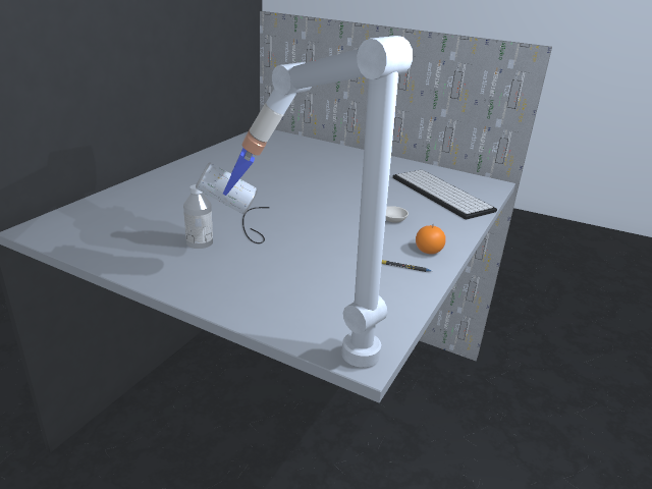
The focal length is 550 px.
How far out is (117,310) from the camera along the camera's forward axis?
6.135 ft

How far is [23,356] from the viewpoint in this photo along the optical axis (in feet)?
5.19

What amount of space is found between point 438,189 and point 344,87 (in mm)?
591

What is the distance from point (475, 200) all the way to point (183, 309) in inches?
38.93

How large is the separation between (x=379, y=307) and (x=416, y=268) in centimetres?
37.6

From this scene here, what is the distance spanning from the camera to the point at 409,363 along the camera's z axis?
225.4 centimetres

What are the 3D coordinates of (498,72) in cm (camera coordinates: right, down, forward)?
(56.5, -56.1, 179.0)

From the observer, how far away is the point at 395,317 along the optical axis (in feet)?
3.86

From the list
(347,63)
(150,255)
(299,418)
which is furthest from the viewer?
(299,418)

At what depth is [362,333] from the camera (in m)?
1.01

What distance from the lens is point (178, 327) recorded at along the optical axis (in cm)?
220.8

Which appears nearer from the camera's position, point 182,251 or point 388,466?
point 182,251

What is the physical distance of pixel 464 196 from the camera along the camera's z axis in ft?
5.71

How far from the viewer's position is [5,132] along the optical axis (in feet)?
4.43

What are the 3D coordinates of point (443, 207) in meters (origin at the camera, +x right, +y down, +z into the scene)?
(0.365, -0.115, 1.697)

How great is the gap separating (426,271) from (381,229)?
0.47 m

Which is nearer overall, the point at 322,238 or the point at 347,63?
the point at 347,63

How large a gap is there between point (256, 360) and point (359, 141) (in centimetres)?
96.8

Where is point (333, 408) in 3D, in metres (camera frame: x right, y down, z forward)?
(0.028, 0.601, 2.013)

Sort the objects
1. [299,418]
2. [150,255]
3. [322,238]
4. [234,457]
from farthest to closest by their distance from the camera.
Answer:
1. [299,418]
2. [234,457]
3. [322,238]
4. [150,255]

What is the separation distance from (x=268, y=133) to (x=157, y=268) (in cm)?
43.6

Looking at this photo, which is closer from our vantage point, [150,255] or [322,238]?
[150,255]

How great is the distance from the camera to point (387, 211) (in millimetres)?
1618
